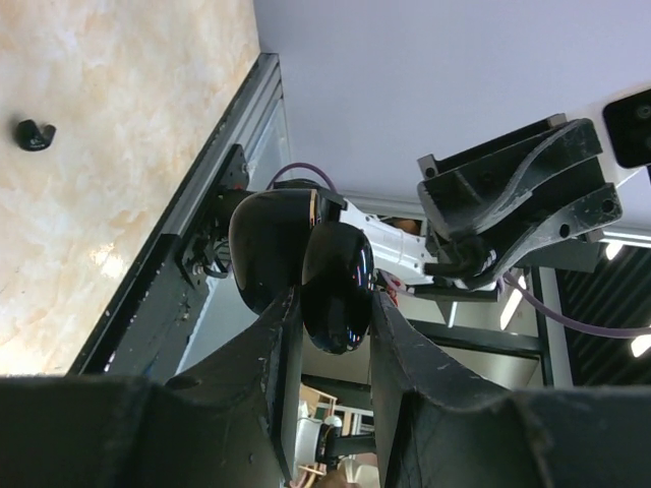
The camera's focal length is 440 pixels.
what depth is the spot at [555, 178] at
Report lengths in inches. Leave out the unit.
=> 10
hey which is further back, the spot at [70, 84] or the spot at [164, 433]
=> spot at [70, 84]
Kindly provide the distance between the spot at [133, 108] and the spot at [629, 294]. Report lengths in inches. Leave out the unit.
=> 159
